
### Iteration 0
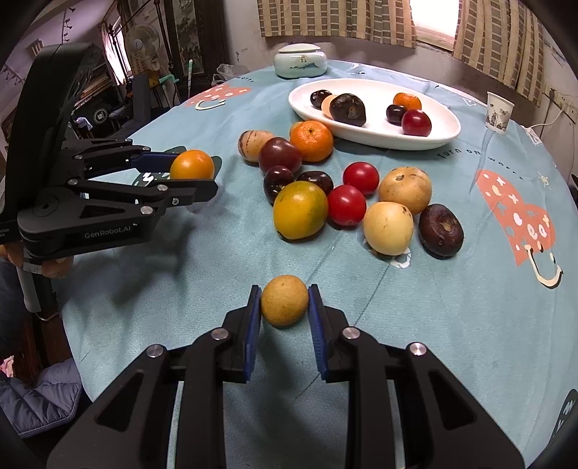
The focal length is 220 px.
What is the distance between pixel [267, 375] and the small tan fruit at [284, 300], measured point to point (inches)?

1.9

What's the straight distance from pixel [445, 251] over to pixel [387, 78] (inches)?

21.4

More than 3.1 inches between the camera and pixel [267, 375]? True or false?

true


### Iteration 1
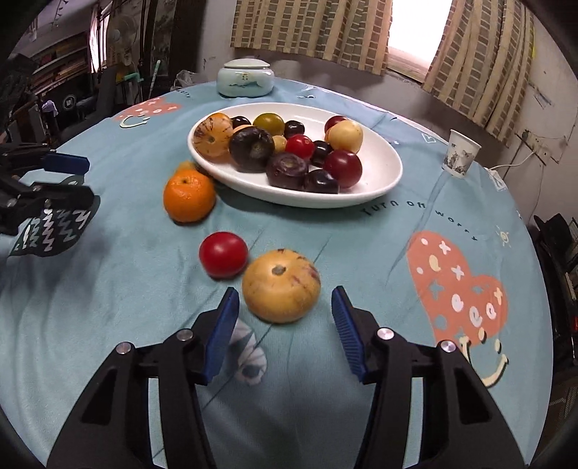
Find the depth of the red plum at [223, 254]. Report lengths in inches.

5.2

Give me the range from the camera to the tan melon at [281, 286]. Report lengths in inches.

4.5


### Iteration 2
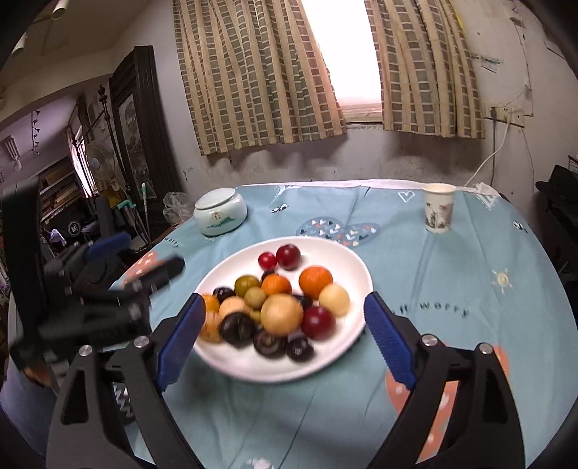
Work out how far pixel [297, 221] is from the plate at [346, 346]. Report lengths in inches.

13.1

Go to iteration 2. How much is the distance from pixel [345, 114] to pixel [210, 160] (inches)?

35.8

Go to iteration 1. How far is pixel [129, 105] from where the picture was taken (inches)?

68.1

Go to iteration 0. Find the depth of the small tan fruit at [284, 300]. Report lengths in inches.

4.1

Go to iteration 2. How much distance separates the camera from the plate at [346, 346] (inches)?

7.5

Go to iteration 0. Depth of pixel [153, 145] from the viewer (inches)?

11.7

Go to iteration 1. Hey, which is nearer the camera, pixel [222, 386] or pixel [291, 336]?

pixel [222, 386]

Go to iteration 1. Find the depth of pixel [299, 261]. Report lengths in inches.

4.9

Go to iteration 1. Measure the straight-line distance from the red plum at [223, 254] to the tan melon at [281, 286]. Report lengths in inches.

1.7

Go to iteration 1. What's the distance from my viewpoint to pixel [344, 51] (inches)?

27.5

